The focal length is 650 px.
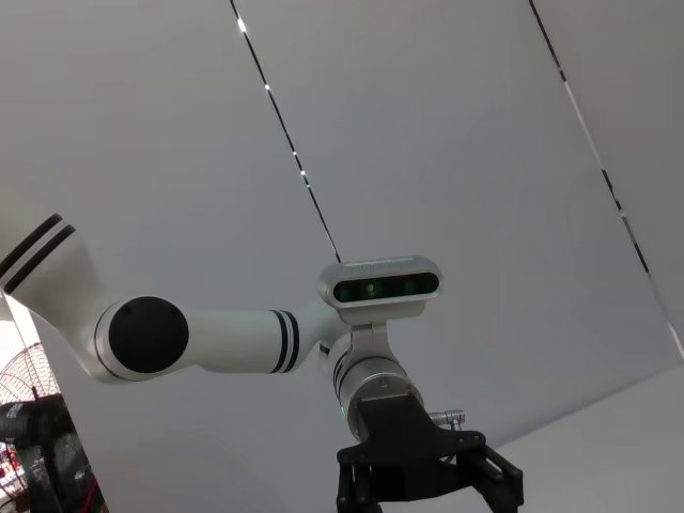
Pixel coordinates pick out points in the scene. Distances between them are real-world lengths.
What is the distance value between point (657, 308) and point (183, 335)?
709 mm

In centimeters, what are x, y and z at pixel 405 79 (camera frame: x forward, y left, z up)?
(92.0, -8.0, 25.3)

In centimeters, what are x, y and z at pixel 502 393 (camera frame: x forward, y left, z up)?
(93.1, -22.0, -19.5)

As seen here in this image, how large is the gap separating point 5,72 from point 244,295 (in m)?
0.444

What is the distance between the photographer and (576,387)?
934 mm

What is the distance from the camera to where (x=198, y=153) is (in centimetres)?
90.3

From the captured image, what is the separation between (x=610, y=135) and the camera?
2.908 feet

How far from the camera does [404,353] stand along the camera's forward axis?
0.925 m

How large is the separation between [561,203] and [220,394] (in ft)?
1.824

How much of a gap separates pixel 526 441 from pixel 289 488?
33.4cm

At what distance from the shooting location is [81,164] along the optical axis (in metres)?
0.891

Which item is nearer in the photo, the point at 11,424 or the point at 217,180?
the point at 217,180

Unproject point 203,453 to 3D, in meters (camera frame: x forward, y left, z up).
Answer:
(0.911, 0.204, -0.274)

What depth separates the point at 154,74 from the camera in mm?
900

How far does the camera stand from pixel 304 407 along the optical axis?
92.0 centimetres

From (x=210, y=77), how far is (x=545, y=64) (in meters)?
0.474

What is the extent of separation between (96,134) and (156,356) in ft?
1.632

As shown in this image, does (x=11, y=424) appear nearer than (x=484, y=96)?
No

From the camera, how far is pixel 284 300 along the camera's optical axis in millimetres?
907

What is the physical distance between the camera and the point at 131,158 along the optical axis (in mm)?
896
